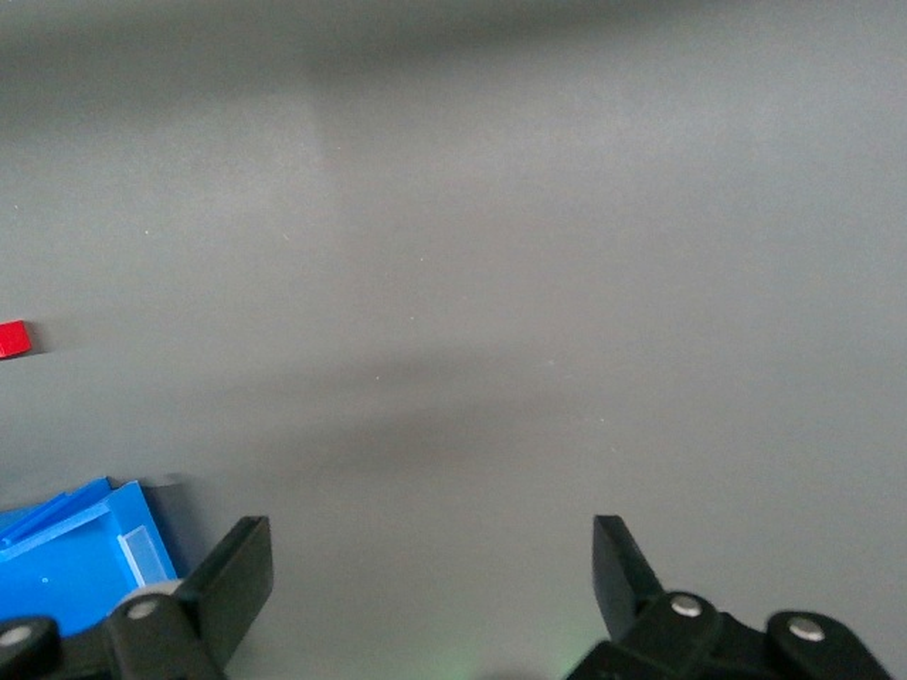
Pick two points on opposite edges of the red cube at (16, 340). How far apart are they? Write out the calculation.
True size: about 4.1 cm
Endpoints: (16, 320), (16, 356)
Size in the image = 356 - 320 = 36 px
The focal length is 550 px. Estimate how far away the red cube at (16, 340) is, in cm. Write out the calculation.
Depth = focal length * true size / size in the image = 550 * 4.1 / 36 = 62.6 cm
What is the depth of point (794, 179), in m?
0.521
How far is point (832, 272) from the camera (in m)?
0.541
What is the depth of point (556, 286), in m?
0.567
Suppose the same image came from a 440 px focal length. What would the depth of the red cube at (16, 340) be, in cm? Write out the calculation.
Depth = focal length * true size / size in the image = 440 * 4.1 / 36 = 50.1 cm
